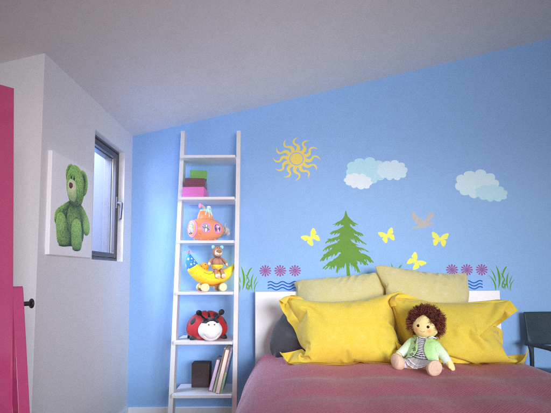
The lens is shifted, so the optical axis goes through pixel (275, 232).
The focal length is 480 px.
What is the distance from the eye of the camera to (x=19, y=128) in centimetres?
196

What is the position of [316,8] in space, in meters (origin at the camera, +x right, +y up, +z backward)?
(0.18, 1.01, -2.15)

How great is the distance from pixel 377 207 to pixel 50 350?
2085 mm

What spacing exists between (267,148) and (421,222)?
3.70ft

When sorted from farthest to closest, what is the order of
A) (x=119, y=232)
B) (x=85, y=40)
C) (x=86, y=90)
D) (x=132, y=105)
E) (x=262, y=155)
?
(x=262, y=155) > (x=119, y=232) > (x=132, y=105) > (x=86, y=90) > (x=85, y=40)

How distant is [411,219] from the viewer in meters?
3.14

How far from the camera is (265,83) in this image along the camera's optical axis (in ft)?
9.30

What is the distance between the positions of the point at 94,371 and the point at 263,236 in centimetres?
128

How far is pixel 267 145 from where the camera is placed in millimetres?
3181

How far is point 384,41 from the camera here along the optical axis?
2.65 metres

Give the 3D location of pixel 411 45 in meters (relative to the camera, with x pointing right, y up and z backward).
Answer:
(0.80, 1.10, -2.80)

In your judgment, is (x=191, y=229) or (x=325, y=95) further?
(x=325, y=95)

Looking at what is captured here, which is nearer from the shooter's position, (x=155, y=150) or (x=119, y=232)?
(x=119, y=232)

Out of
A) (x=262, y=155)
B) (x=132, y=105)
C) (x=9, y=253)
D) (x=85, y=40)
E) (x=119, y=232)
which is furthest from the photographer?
(x=262, y=155)

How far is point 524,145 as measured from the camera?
3.17 meters

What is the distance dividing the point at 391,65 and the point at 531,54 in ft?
3.35

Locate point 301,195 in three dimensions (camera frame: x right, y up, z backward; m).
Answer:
(0.17, 0.25, -3.15)

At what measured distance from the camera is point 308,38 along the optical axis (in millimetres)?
2407

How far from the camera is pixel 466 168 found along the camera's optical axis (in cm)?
316

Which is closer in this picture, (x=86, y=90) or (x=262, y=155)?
(x=86, y=90)

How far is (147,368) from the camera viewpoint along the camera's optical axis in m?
3.06

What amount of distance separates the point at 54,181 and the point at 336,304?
1.47 metres

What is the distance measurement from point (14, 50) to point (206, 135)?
4.61 feet
